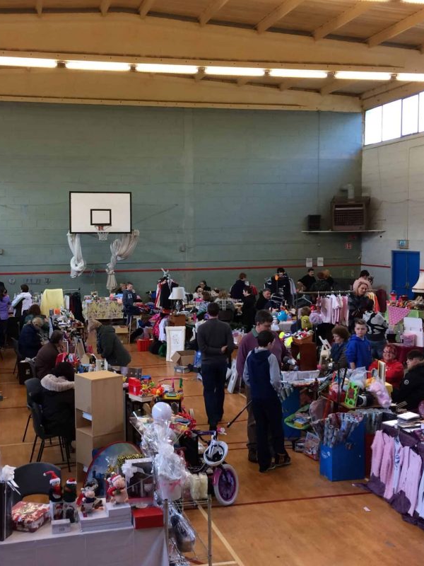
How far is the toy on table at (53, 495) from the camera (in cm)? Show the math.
Edges: (52, 471), (58, 519)
Physical size ≈ 29.3 cm
Size in pixels = √((58 − 52)² + (519 − 471)²) = 48 px
Focal length ≈ 620 px
Depth = focal length × physical size ÷ size in pixels = 620 × 29.3 ÷ 48 = 378.5 cm
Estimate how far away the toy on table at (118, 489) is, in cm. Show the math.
Edges: (117, 474), (117, 504)
Physical size ≈ 17.9 cm
Size in pixels = 504 − 474 = 30 px
Depth = focal length × physical size ÷ size in pixels = 620 × 17.9 ÷ 30 = 369.9 cm
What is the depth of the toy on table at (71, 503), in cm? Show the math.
Edges: (69, 478), (70, 523)
Physical size ≈ 26.9 cm
Size in pixels = √((70 − 69)² + (523 − 478)²) = 45 px
Depth = focal length × physical size ÷ size in pixels = 620 × 26.9 ÷ 45 = 370.6 cm
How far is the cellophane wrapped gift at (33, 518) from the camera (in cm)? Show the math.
Edges: (11, 516), (50, 516)
Physical size ≈ 22.5 cm
Size in pixels = 50 − 11 = 39 px
Depth = focal length × physical size ÷ size in pixels = 620 × 22.5 ÷ 39 = 357.7 cm
